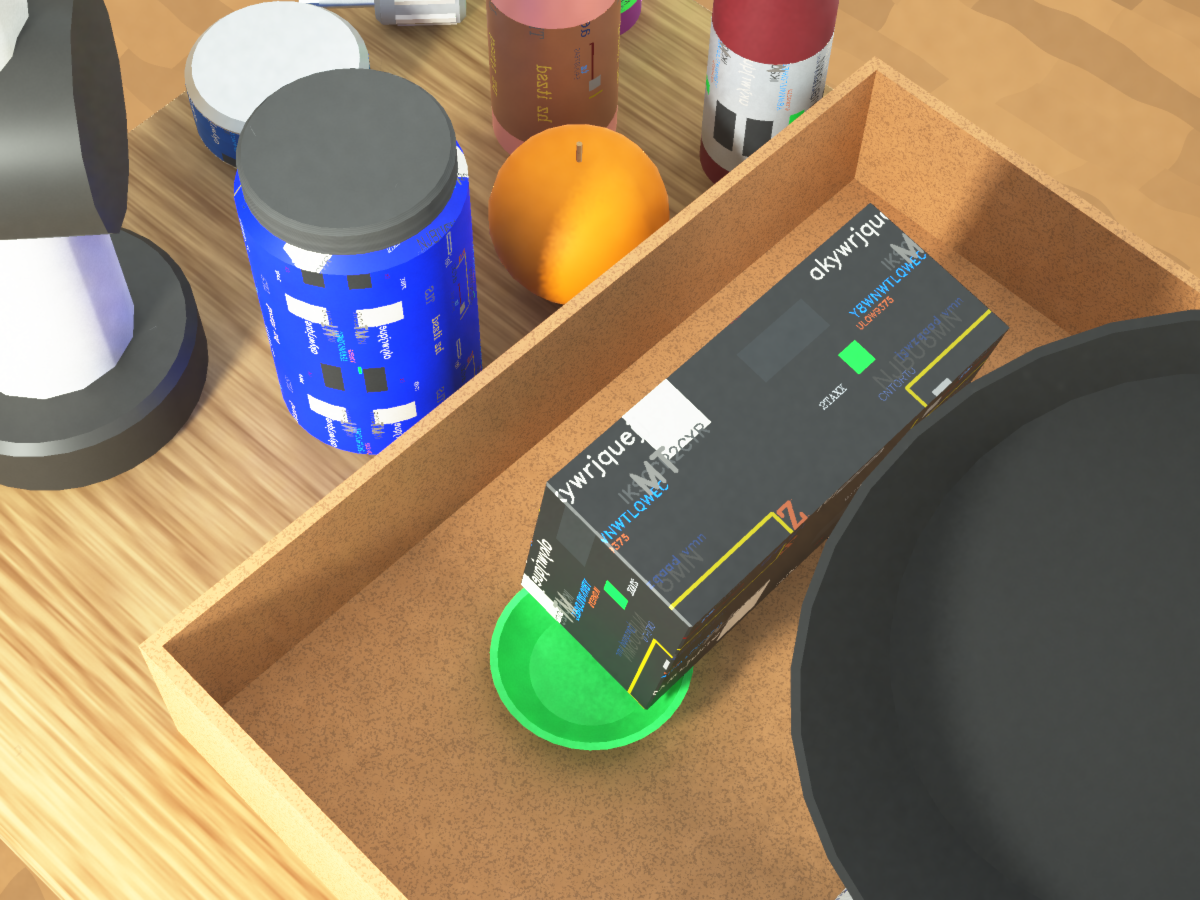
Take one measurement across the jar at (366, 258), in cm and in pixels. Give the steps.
True size ≈ 8.4 cm
Edges: (256, 285), (471, 233)
Size in the image = sqrt((471 - 256)^2 + (285 - 233)^2) = 221 px
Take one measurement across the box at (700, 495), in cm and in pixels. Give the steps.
True size ≈ 19.3 cm
Edges: (564, 626), (941, 267)
Size in the image = sqrt((941 - 564)^2 + (626 - 267)^2) = 521 px
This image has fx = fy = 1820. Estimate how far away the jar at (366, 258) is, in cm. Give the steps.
Depth = focal length * true size / size in the image = 1820 * 8.4 / 221 = 69.2 cm
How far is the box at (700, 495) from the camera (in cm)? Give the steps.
Depth = focal length * true size / size in the image = 1820 * 19.3 / 521 = 67.4 cm
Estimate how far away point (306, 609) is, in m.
0.704
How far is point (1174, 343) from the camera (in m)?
0.508
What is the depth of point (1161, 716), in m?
0.563
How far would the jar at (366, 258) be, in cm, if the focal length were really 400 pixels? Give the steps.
Depth = focal length * true size / size in the image = 400 * 8.4 / 221 = 15.2 cm
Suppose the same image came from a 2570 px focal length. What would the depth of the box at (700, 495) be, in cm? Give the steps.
Depth = focal length * true size / size in the image = 2570 * 19.3 / 521 = 95.2 cm
